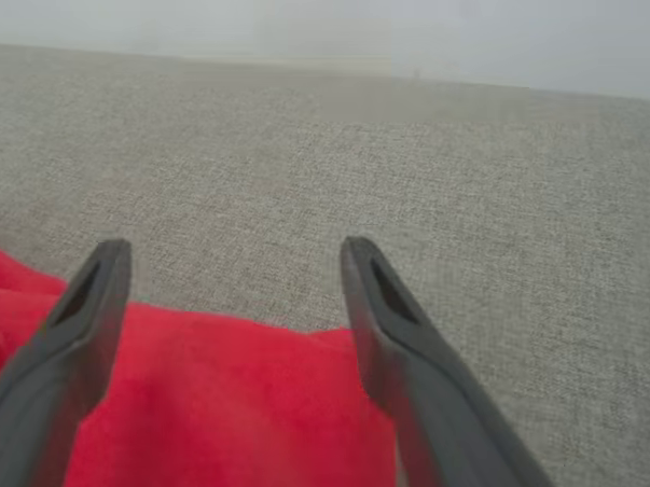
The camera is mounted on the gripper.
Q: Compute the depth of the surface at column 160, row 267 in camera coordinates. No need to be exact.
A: Maybe 8 inches.
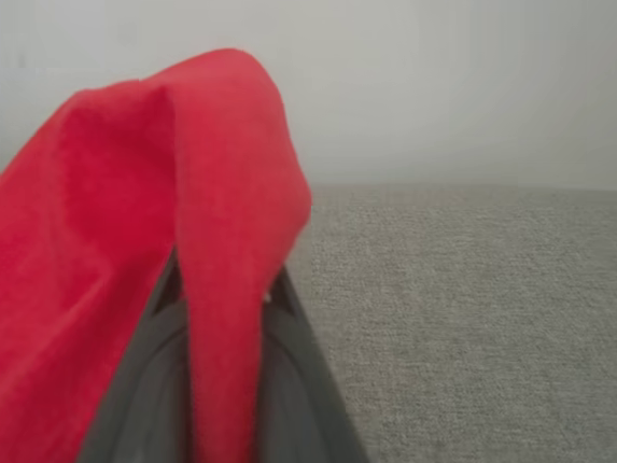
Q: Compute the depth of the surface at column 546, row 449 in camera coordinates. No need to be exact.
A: Maybe 7 inches.
